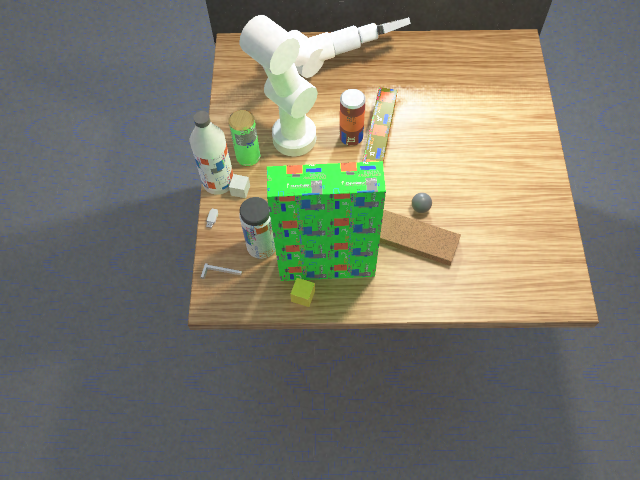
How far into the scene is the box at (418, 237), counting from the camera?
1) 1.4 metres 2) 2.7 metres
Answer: 1
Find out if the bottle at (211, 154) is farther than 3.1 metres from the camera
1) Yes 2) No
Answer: 2
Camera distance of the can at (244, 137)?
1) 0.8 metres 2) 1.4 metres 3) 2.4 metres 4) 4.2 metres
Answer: 2
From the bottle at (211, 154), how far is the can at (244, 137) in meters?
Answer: 0.1 metres
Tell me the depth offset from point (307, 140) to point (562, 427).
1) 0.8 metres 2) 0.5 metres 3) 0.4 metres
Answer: 3
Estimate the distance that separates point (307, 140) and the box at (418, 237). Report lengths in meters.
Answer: 0.3 metres
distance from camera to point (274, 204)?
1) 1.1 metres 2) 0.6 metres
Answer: 1
